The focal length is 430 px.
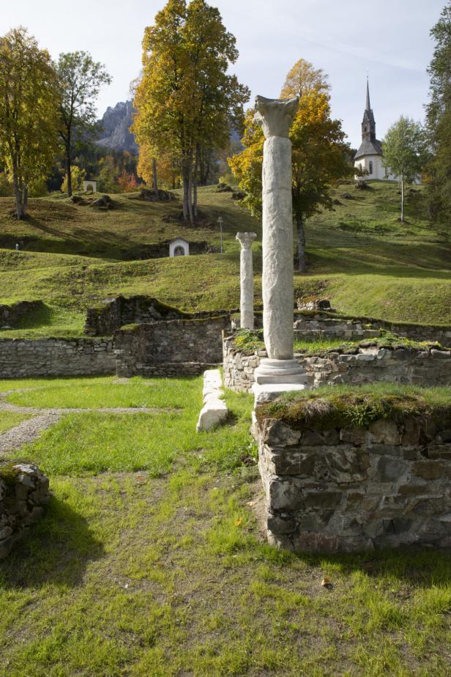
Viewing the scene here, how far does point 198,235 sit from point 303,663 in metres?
35.0

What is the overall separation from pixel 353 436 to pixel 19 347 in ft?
45.7

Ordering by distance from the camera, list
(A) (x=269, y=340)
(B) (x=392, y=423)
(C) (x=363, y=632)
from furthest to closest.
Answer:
1. (A) (x=269, y=340)
2. (B) (x=392, y=423)
3. (C) (x=363, y=632)

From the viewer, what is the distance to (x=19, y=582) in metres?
3.65

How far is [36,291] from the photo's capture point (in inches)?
889

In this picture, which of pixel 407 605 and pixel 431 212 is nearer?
pixel 407 605

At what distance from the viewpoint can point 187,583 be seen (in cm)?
355

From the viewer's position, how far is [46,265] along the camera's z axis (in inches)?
1069

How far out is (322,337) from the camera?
1377 centimetres

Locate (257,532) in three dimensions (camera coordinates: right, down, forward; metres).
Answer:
(0.30, 1.85, 4.11)

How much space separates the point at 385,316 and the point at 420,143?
37180mm

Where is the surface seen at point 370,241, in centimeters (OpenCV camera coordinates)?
(1318, -880, 3903)

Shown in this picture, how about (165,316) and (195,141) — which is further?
(195,141)

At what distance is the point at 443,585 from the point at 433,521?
0.56 metres

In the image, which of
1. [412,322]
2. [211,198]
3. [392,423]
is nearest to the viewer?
[392,423]

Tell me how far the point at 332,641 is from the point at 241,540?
121cm

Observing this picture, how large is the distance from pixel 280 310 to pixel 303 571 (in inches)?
150

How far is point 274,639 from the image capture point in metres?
2.97

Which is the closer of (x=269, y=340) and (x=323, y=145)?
(x=269, y=340)

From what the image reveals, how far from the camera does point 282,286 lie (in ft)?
21.7

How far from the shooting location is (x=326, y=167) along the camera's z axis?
84.7ft

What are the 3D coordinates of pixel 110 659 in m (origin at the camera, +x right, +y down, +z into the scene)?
(-0.76, 2.13, 2.85)

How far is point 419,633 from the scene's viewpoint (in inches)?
116
